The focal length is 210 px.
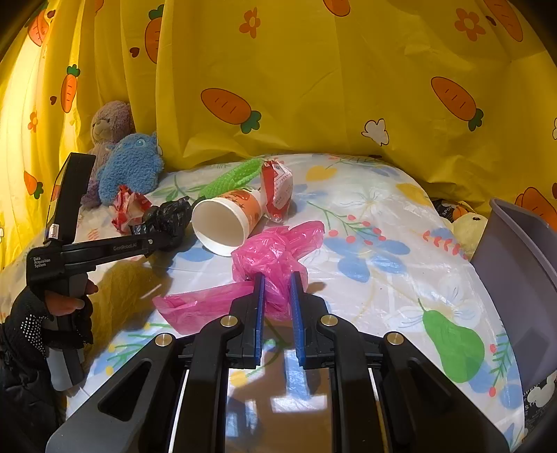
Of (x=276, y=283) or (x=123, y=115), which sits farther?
(x=123, y=115)

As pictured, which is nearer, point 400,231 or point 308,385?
point 308,385

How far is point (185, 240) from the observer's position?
280mm

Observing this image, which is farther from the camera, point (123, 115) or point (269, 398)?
point (123, 115)

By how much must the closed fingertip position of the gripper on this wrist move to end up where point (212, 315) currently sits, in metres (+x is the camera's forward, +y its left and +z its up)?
(-0.018, 0.037, -0.013)

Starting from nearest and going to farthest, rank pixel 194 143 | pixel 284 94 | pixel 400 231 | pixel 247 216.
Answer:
1. pixel 247 216
2. pixel 400 231
3. pixel 284 94
4. pixel 194 143

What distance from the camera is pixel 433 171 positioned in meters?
0.404

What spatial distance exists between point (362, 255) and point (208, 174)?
1.234 ft

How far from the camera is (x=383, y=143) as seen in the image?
0.370 meters

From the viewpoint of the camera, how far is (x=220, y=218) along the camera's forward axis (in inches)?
9.06

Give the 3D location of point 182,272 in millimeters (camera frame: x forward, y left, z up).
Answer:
(229, 110, -52)

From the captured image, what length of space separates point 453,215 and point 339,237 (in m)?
0.328

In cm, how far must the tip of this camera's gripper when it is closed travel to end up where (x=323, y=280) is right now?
9.1

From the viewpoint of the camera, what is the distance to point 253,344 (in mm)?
67

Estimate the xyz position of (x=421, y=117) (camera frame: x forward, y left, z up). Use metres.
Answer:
(0.354, -0.325, 0.249)

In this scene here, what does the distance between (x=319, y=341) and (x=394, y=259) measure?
0.189 metres

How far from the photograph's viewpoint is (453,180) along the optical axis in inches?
15.33

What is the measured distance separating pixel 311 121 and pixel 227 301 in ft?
1.292

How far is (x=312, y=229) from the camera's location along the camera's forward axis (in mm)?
152

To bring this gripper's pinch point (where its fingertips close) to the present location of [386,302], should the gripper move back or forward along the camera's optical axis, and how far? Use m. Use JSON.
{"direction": "forward", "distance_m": 0.044}

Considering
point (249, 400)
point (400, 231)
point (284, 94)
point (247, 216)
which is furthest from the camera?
point (284, 94)

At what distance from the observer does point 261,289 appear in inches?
4.01

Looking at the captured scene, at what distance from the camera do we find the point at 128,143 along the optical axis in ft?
1.398

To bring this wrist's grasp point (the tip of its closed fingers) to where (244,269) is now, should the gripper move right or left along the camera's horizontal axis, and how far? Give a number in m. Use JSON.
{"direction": "left", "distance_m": 0.020}

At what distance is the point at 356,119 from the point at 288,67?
16.8 centimetres

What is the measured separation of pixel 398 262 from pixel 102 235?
1.577ft

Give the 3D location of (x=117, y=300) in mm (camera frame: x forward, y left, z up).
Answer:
(192, 189, -85)
